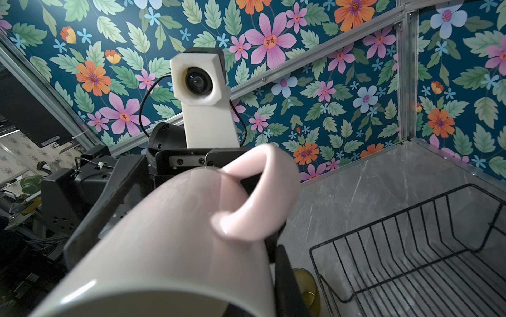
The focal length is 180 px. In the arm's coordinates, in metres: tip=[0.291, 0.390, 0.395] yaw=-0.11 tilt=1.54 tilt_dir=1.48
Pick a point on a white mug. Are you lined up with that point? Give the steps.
White mug: at (206, 220)
Where the gripper would land if it went straight down: (262, 255)
Error right in the picture ≈ -0.006 m
Error up in the picture ≈ -0.013 m (as if seen from straight overhead; perspective puts the point's pixel above the landing spot)
Picture right, in the arm's axes = (cos(yaw), sin(yaw)) = (cos(-0.11), sin(-0.11)) = (0.994, -0.110)
Picture up, in the arm's axes = (-sin(yaw), cos(yaw)) = (0.110, 0.994)
Move = error right · picture right + error up · picture up = -0.006 · (0.994, -0.110) + (-0.013) · (0.110, 0.994) = (-0.007, -0.012) m
Goal = tip + move = (0.291, 0.390) + (-0.007, -0.012) = (0.284, 0.378) m
Length of the move = √((-0.007)² + (-0.012)²) = 0.014 m
Lined up (within 0.02 m)? 0.014 < 0.02, so yes
